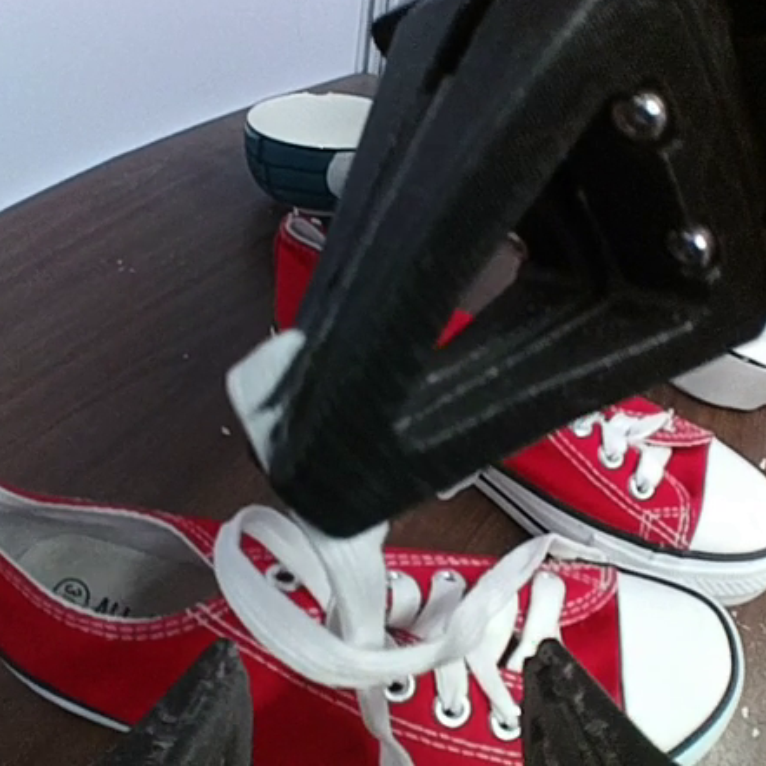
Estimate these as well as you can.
Prompt: Sideways bump of the insole with the gripper: trailing edge is left or right, camera view?
Response: right

Prompt: If the picture were reflected across its vertical centre line, is the insole then to the left or right of the white rubber toe cap at [744, 513]?
Response: right

Prompt: If you ran np.flipud on the photo, which side would the white rubber toe cap at [744, 513] appear on, left or right?
Response: right

